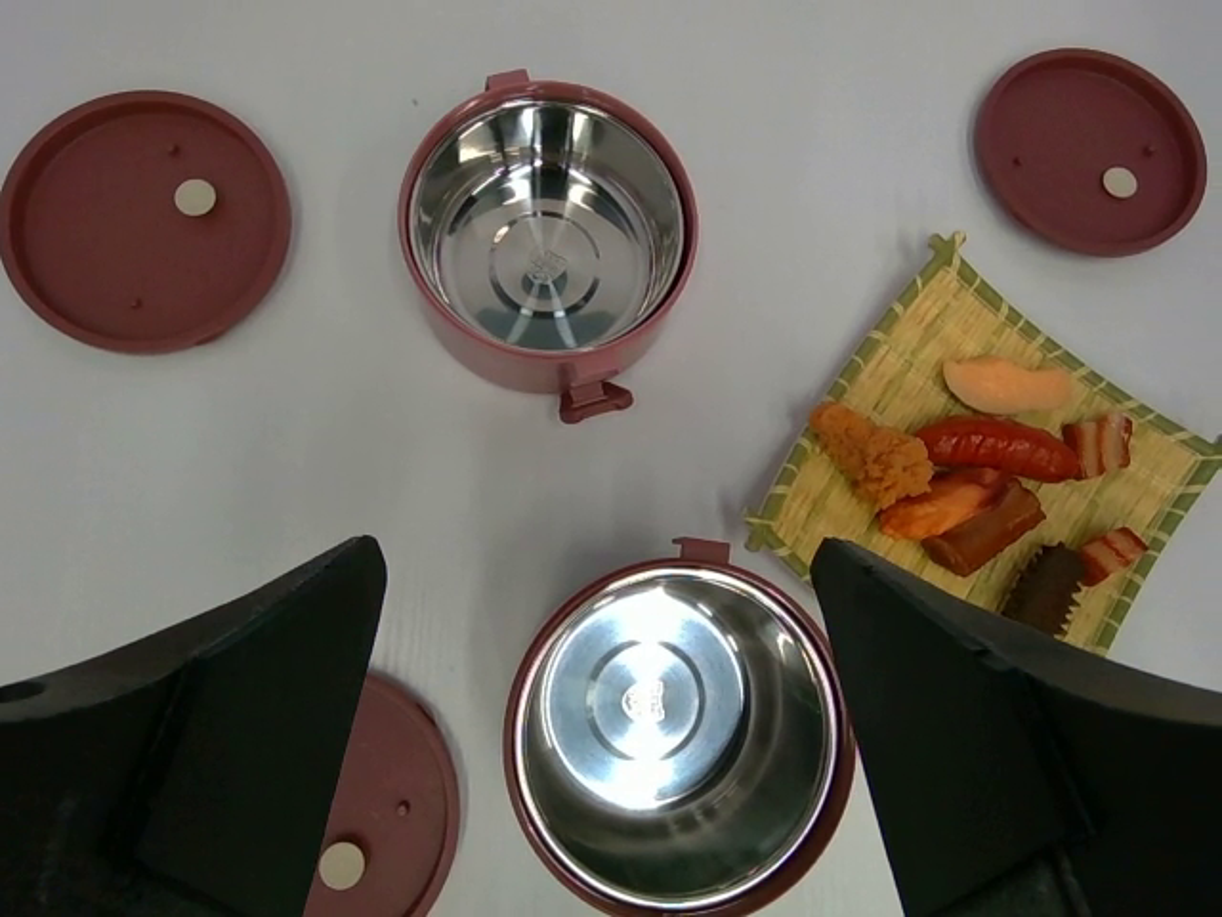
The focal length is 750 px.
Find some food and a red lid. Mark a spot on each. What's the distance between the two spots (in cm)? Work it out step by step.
Food: pixel (888, 467), depth ≈ 38.3 cm
Red lid: pixel (146, 218), depth ≈ 39.4 cm
Offset in the image plane ≈ 41.4 cm
Depth offset = 39.4 - 38.3 = 1.1 cm
Straight-line distance = sqrt(offset in the image plane^2 + depth offset^2) = sqrt(41.4^2 + 1.1^2) = 41.4 cm
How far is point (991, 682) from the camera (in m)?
0.085
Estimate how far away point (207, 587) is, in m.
0.372
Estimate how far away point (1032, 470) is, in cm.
40.7
